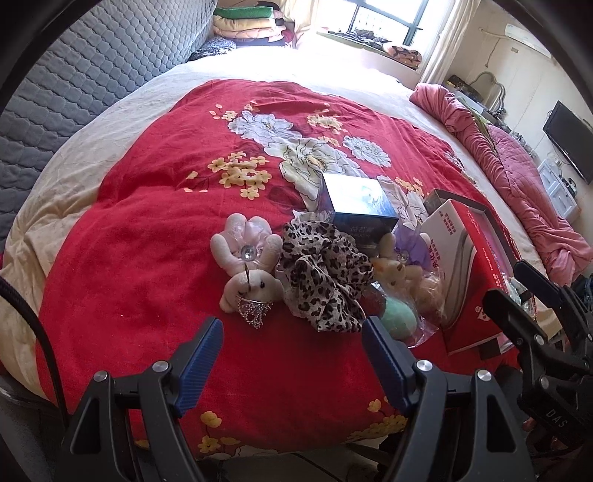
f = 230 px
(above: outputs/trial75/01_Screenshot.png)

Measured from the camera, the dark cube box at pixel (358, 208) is 220 millimetres away.
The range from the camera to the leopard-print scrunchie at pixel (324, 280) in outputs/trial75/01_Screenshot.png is 176 millimetres.
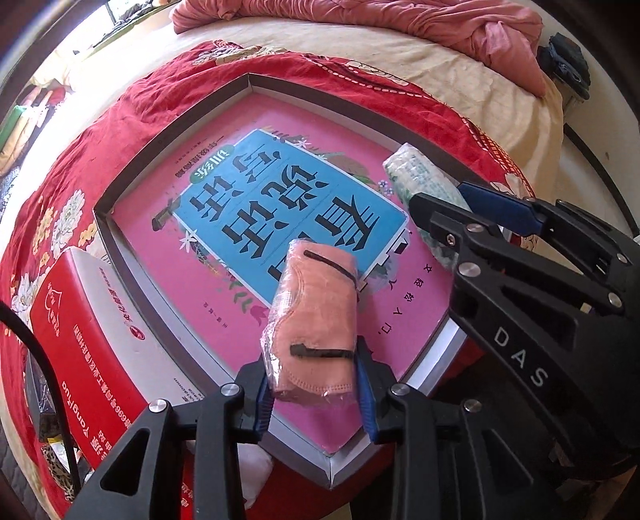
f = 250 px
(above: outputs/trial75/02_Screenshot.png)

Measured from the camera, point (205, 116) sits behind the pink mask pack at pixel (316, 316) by 104 millimetres.
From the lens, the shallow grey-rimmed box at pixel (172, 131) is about 186 millimetres away.
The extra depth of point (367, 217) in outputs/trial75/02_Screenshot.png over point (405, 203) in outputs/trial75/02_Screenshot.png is 33 millimetres.
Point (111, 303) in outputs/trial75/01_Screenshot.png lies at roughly 167 millimetres from the camera.
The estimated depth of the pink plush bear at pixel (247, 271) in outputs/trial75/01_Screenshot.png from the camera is 183 millimetres.
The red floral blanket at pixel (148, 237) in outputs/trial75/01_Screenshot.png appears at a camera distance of 211 millimetres.
